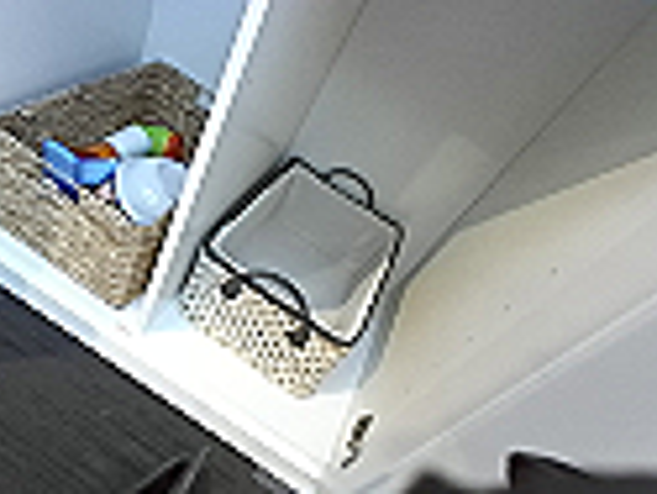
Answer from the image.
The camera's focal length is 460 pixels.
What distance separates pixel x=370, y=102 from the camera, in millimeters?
approximately 930 millimeters
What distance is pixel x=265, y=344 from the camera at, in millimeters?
approximately 783 millimeters
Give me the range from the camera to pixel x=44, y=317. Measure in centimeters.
approximately 76.9 centimeters
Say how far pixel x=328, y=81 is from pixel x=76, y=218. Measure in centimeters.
approximately 54.3 centimeters
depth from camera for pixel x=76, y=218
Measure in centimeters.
approximately 67.1 centimeters
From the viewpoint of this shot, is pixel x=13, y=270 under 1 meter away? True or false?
true
